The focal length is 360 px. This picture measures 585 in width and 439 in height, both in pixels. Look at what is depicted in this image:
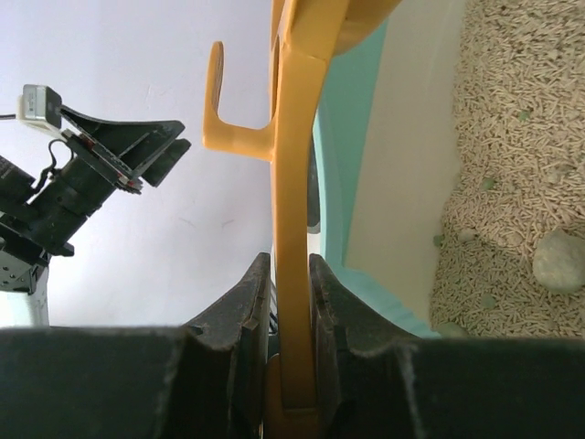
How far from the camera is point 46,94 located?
0.391 meters

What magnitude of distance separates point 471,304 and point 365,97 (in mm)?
165

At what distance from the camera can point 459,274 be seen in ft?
0.850

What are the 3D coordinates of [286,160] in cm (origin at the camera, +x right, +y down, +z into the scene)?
(-0.2, -1.5, 9.0)

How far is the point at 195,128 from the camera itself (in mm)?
833

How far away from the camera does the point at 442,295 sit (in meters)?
0.275

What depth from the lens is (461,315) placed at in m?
0.254

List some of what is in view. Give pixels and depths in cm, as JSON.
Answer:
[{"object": "pellet litter", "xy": [521, 137], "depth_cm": 23.4}]

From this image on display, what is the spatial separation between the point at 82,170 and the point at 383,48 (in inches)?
13.51

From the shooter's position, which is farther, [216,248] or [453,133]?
[216,248]

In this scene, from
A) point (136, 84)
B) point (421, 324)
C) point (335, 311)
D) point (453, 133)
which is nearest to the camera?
point (335, 311)

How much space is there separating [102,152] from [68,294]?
0.610 meters

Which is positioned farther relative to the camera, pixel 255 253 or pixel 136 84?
pixel 255 253

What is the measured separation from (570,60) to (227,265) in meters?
0.821

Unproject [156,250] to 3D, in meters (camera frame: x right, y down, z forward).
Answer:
(-0.339, 0.075, 0.870)

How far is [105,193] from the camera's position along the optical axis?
0.422m

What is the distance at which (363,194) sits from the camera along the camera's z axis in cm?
26.9

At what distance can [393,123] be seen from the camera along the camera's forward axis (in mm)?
274
